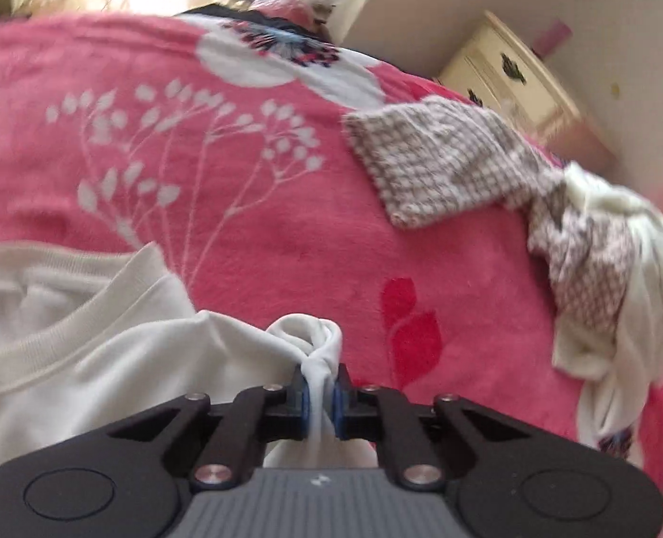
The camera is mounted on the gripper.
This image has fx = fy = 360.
* **range delta the bedside cabinet at (510, 77) minus the checked garment at (433, 167):** 0.57 metres
* **depth at the T-shirt at (54, 371):** 0.12 metres
* **viewer distance to the blanket at (244, 259):** 0.20 metres
* **Euclidean the bedside cabinet at (510, 77)–the T-shirt at (54, 371):** 1.18 metres
* **distance from camera to the surface at (516, 18):** 0.95 metres
* **distance between the checked garment at (433, 167) and the blanket at (244, 259):** 0.19 metres
* **which farther the surface at (341, 193) vs the surface at (152, 143):** the surface at (341, 193)
